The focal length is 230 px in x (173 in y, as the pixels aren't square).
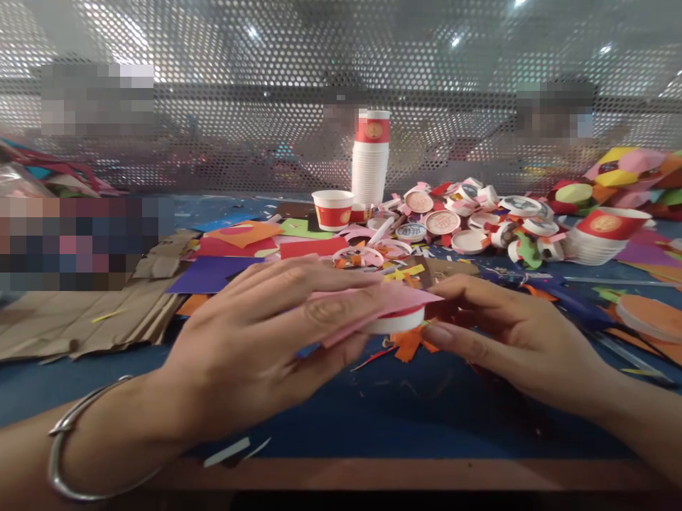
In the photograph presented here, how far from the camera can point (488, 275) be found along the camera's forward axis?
0.920 ft

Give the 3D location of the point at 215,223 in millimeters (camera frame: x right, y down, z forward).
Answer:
(-234, -80, 454)

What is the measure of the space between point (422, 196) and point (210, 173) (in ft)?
1.760

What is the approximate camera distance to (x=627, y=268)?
324 mm

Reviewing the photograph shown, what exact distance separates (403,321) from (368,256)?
0.714ft

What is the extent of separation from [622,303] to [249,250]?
0.483 meters

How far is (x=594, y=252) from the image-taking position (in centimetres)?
31.1

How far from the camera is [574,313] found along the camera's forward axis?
233mm

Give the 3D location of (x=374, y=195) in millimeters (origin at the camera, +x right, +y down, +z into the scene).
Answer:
(75, -172, 499)

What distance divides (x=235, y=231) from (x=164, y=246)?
0.332 ft

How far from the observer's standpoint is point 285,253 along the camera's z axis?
1.173 feet

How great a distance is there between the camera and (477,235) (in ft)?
1.162

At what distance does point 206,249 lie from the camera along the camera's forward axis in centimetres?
35.9

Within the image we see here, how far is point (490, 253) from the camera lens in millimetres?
356

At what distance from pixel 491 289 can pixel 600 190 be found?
57.1 centimetres

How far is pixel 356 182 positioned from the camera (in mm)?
484

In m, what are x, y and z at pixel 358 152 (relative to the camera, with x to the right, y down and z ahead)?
(0.035, -0.262, 0.442)

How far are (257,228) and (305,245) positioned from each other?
10.5 cm
